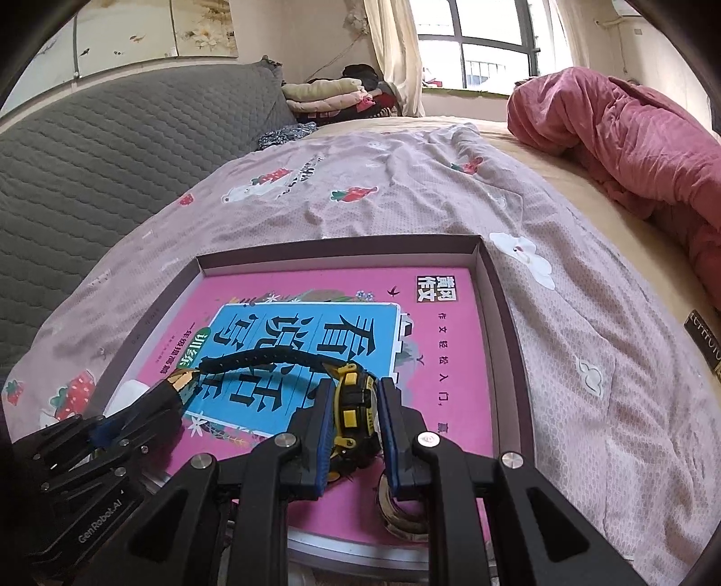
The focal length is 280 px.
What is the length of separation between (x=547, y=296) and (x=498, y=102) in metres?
2.865

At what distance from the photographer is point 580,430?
0.361 ft

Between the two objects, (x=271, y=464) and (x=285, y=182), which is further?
(x=285, y=182)

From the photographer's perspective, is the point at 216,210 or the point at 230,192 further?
the point at 230,192

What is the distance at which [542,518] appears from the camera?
0.045 metres

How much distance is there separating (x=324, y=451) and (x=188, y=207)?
652 millimetres

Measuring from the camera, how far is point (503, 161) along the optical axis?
0.382 m

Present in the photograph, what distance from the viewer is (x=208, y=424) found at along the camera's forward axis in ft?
0.502

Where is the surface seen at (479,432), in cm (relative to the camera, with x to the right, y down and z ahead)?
(6.3, 6.0, 12.5)

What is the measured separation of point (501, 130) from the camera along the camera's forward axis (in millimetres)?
861

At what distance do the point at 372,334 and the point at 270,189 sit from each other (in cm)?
44.2

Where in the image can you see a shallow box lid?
[497,294]

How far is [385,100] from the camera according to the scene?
5.369ft

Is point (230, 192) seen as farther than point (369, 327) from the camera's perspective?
Yes

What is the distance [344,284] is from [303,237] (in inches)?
5.00

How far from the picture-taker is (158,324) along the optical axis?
0.743 ft

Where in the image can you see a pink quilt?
(631, 135)

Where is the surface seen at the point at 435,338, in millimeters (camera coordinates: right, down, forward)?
(51, 15, 177)

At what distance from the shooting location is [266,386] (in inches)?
6.67
